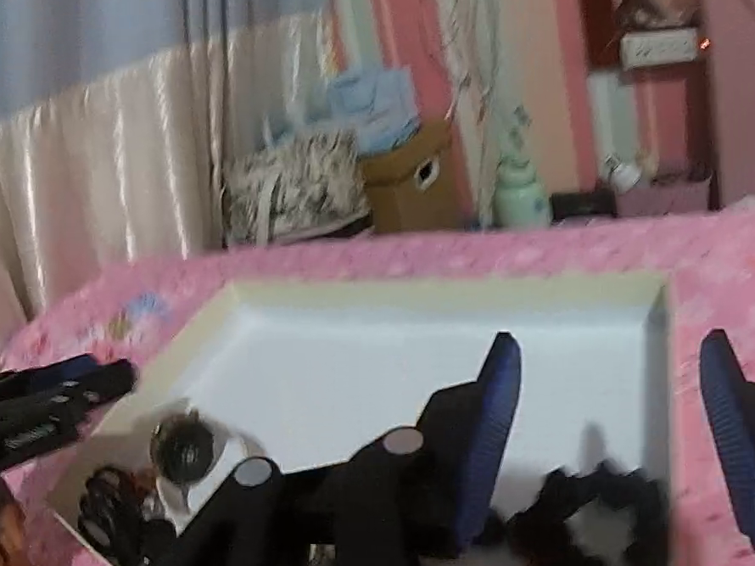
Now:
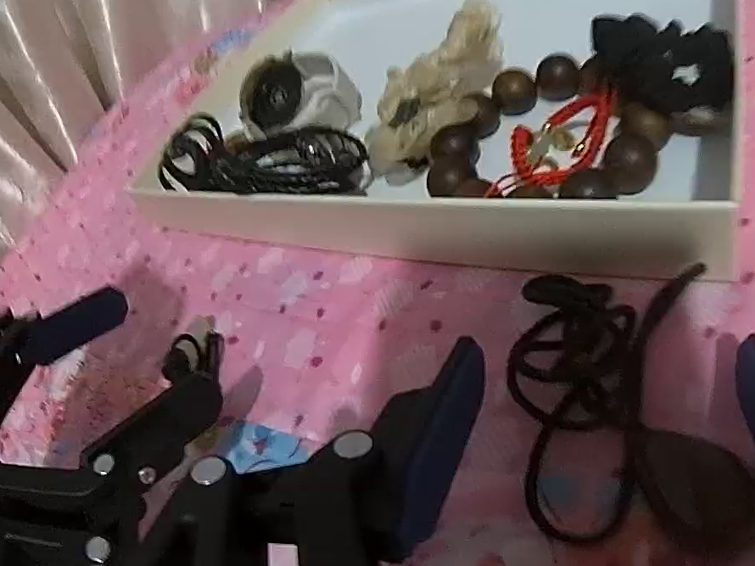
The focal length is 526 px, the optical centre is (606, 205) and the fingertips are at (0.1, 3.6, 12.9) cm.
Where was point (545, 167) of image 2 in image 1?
out of view
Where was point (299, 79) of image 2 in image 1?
[209, 439]
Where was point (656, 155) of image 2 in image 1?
out of view
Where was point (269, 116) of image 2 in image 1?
[180, 473]
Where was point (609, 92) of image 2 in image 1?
out of view
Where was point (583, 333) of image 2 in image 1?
out of view
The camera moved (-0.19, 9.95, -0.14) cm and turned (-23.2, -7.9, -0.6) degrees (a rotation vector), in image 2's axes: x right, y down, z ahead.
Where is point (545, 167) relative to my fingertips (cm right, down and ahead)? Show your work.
In image 1: out of view, so can't triangulate
Depth: about 18.0 cm
Right of the camera = (x - centre x) * depth / focal length = (545 - 606) * 18.0 / 526 = -2.1 cm
Down from the camera = (y - centre y) * depth / focal length = (167 - 205) * 18.0 / 526 = -1.3 cm
Offset = (right, down, depth) - fingertips = (-2.1, -1.3, 18.0) - (0.1, 3.6, 12.9) = (-2.2, -4.9, 5.1) cm
Between the fingers? no
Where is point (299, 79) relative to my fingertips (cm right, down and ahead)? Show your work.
In image 1: (209, 439)
Lens distortion: too large to triangulate
Depth: about 25.8 cm
Right of the camera: about -17.6 cm
Down from the camera: about -7.2 cm
Offset = (right, down, depth) - fingertips = (-17.6, -7.2, 25.8) - (0.1, 3.6, 12.9) = (-17.7, -10.8, 12.9) cm
Between the fingers? no
